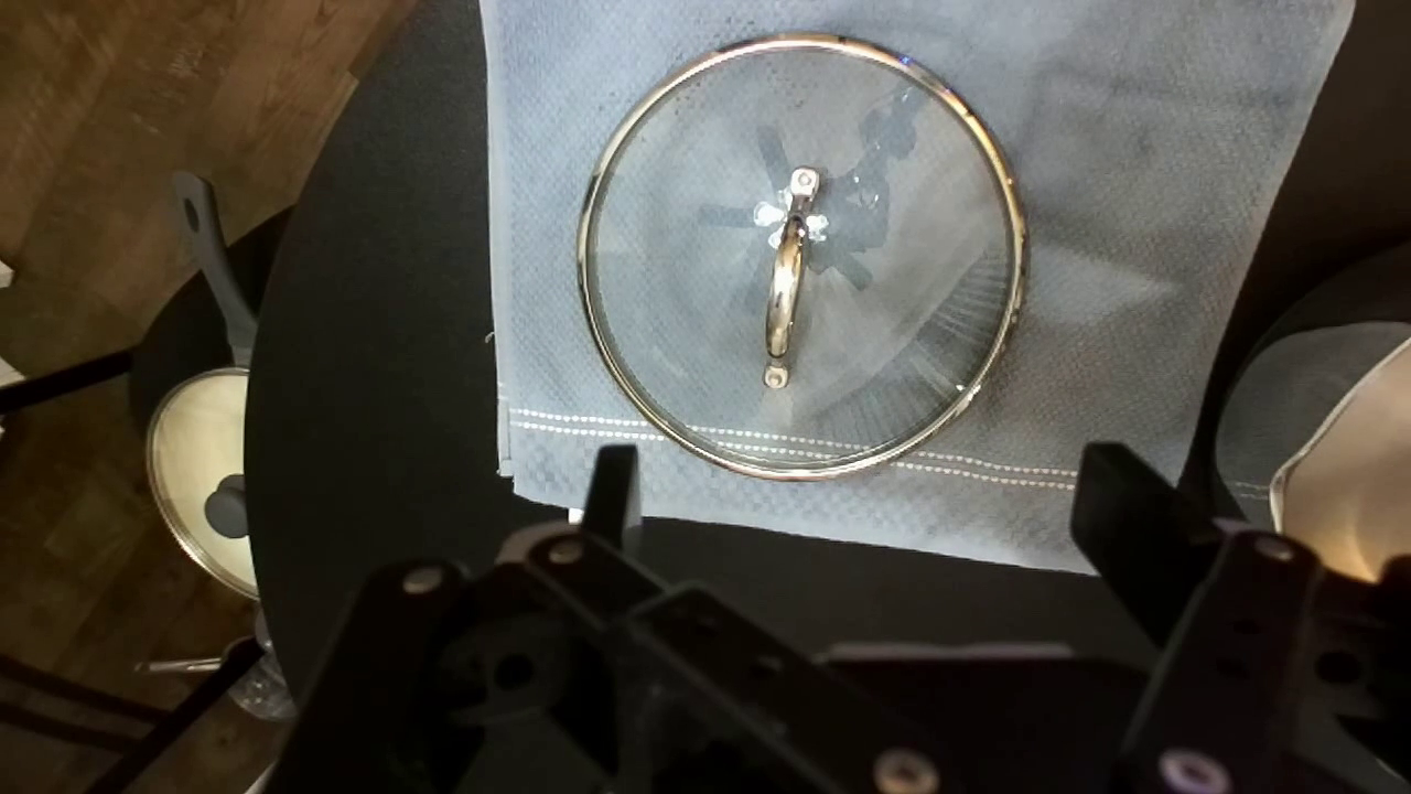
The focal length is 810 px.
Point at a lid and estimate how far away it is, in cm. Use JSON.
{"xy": [800, 229], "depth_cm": 40.1}
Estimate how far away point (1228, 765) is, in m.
0.071
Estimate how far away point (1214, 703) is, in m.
0.080
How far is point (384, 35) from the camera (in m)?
1.234
